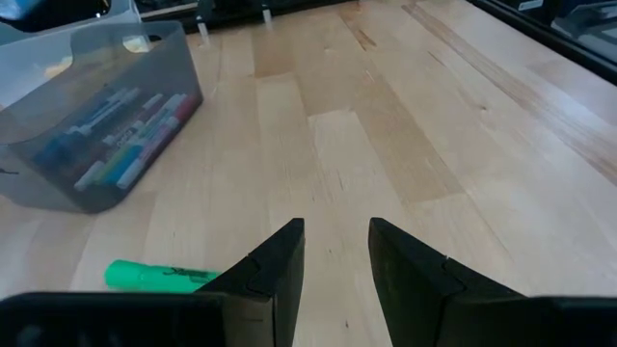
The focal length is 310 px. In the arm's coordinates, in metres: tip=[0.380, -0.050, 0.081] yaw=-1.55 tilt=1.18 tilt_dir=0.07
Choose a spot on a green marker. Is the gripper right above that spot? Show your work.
Green marker: pixel (159, 276)
Where the gripper would land: (352, 327)
Offset right in the picture ≈ -0.111 m
Offset up in the picture ≈ 0.029 m
Picture right, in the arm's axes = (cos(yaw), sin(yaw)) = (cos(-1.55), sin(-1.55)) = (0.021, -1.000)
Picture up, in the arm's axes = (-sin(yaw), cos(yaw)) = (1.000, 0.021)
Move = offset right × picture right + offset up × picture up = -0.111 × (0.021, -1.000) + 0.029 × (1.000, 0.021) = (0.027, 0.112) m
New position = tip + move = (0.380, -0.050) + (0.027, 0.112) = (0.407, 0.062) m
Distance to move = √(0.027² + 0.112²) = 0.115 m
Lined up (within 0.02 m)? 0.115 ≥ 0.02, so no
